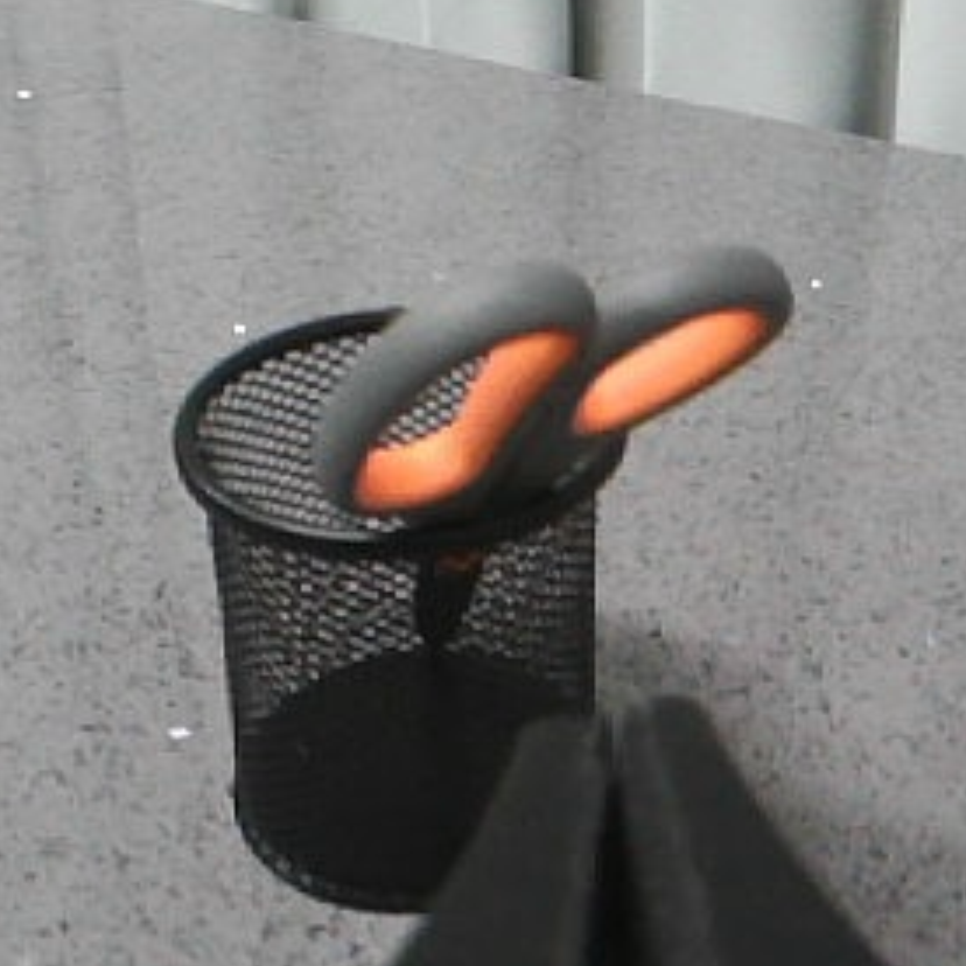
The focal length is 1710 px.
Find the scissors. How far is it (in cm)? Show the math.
Pixel: (579, 369)
Endpoints: (319, 480), (767, 256)
Size in the image = √((767 - 319)² + (480 - 256)²) = 501 px
True size ≈ 8.0 cm
Distance from the camera = focal length × true size / size in the image = 1710 × 8.0 / 501 = 27.3 cm
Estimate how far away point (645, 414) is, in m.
0.300
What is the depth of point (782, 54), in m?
0.741
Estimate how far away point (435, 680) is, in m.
0.340
